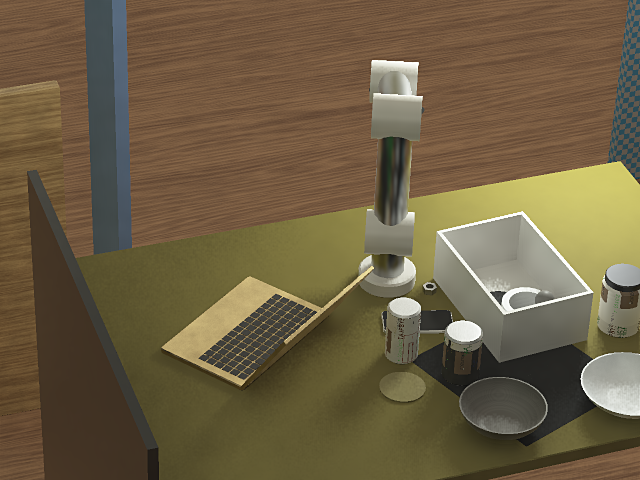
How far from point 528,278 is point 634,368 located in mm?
360

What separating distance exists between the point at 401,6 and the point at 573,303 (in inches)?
125.49

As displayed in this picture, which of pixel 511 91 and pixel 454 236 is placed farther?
pixel 511 91

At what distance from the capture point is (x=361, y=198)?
6431mm

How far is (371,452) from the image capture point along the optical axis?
4099 millimetres

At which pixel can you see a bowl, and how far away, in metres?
[503, 407], 4.208 metres

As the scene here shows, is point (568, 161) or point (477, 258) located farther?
point (568, 161)

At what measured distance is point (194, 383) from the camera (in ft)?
13.935

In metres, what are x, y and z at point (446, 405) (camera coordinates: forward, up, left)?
(4.217, -0.320, -0.244)

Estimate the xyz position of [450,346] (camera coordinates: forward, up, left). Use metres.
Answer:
(4.218, -0.206, -0.252)

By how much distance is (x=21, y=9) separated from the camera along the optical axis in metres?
7.271

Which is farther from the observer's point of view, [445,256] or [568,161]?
[568,161]

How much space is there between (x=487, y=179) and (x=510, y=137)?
0.250 m

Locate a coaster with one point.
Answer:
(402, 387)

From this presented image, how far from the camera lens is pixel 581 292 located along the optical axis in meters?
4.358

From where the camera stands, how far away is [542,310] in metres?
4.295

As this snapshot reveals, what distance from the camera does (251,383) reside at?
4248 mm

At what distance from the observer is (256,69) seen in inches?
275.80

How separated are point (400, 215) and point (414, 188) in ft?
6.795
